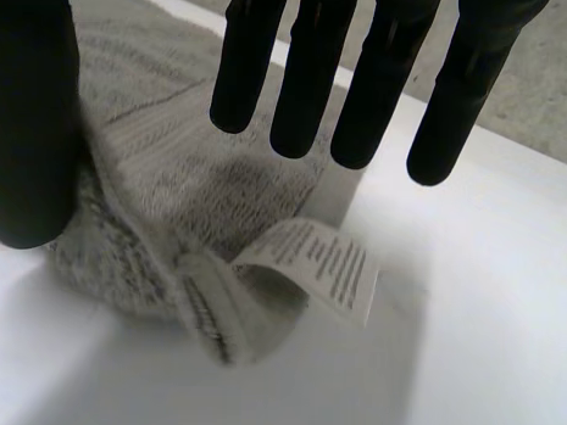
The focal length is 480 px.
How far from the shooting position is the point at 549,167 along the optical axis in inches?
19.11

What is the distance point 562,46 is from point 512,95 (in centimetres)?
5.8

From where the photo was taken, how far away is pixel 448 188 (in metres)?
0.39

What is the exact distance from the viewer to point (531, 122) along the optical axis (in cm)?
50.9

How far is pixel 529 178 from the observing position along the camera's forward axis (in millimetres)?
447

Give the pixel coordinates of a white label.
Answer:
(324, 267)

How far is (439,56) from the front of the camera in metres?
0.51

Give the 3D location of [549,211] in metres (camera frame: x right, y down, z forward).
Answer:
(0.219, -0.001, 0.410)

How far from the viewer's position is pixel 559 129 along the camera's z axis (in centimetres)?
50.5

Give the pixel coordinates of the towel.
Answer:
(148, 157)

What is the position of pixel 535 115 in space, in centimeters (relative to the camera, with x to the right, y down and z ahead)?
(25.5, -9.9, 50.6)

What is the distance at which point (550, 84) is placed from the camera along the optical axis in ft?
1.61

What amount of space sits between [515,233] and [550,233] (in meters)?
0.04

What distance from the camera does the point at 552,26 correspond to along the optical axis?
0.47 m
